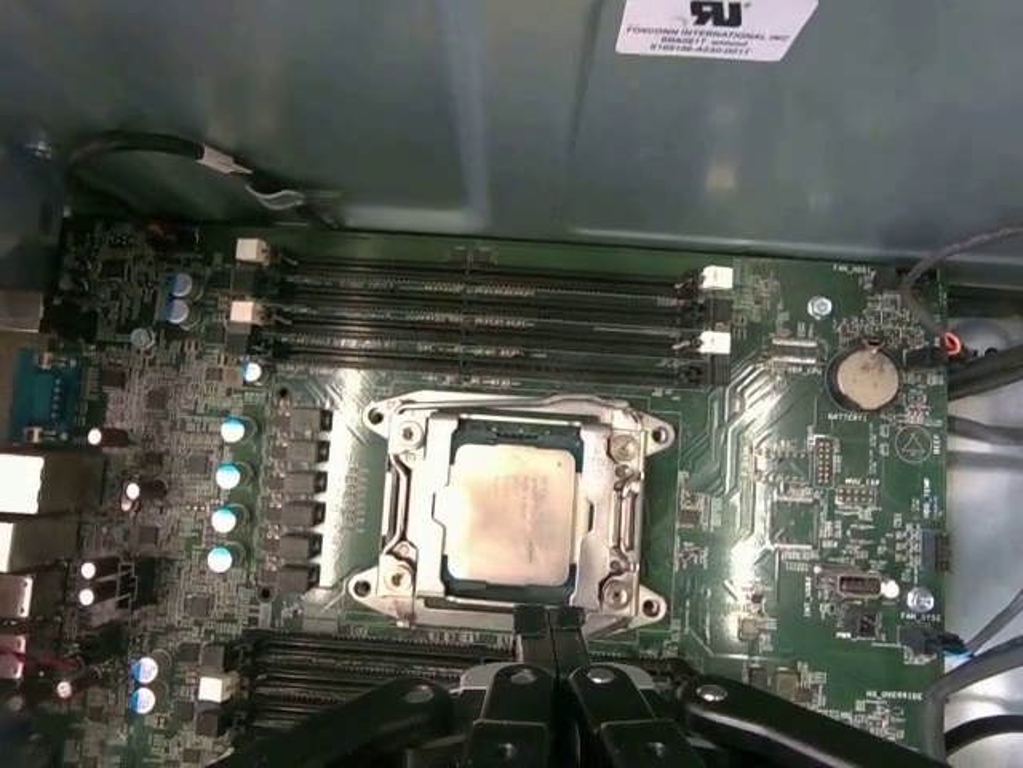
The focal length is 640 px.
The segment joining the round coin battery at 863,380 and the cpu cover at 624,509 has a length of 0.09 m.
The scene depth at the round coin battery at 863,380 is 0.20 m.
The true width of the round coin battery at 863,380 is 0.02 m.
Measured from the camera, the cpu cover at 624,509 is 0.20 m away.
